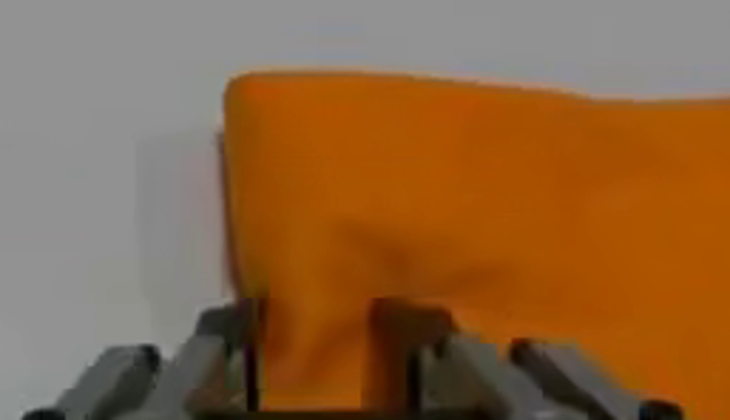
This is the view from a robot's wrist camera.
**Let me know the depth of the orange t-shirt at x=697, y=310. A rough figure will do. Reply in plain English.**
Close to 290 mm.

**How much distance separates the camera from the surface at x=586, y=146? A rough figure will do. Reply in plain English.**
301 mm or so.

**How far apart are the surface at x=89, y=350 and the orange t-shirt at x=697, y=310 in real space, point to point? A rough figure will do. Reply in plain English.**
About 177 mm.

